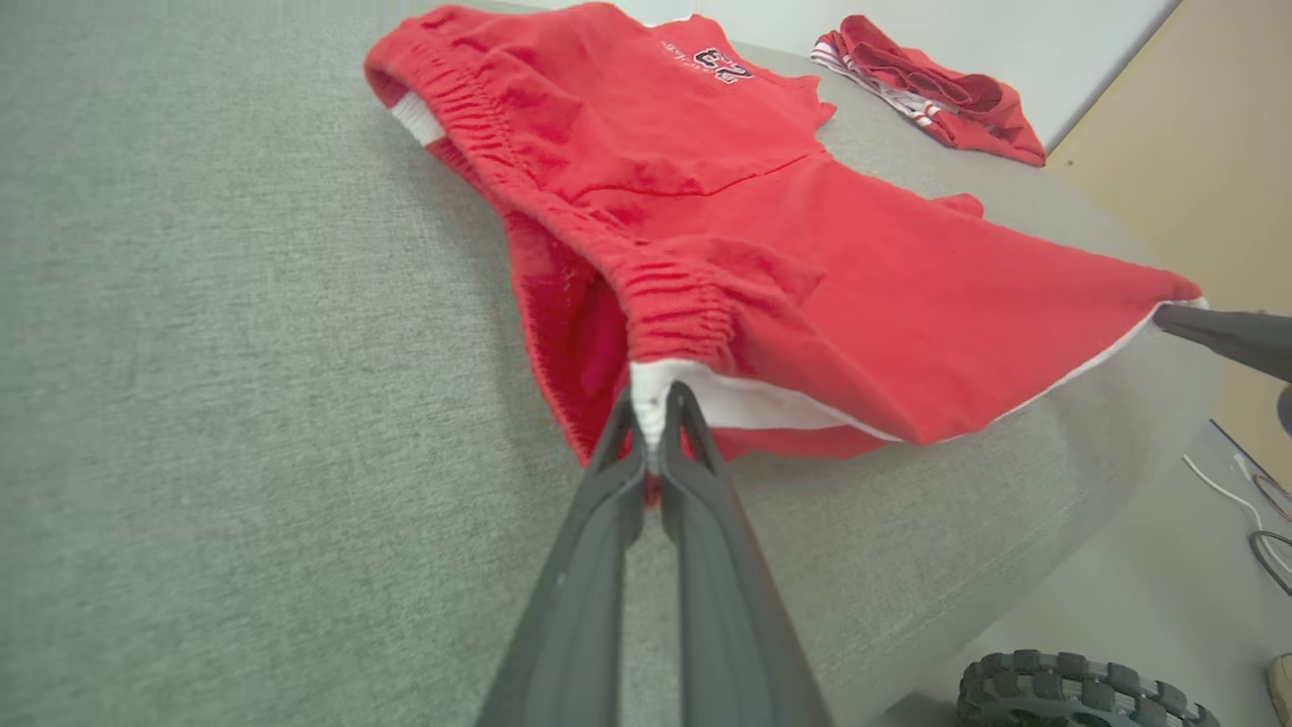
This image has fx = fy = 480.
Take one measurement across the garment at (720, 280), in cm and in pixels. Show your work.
Real span: about 28.2 cm
Edge pixels: (376, 92), (984, 425)
Span in the image = sqrt((984 - 376)^2 + (425 - 92)^2) = 693 px
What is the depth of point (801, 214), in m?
0.239
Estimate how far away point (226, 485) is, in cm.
11.4
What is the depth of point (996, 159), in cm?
44.1
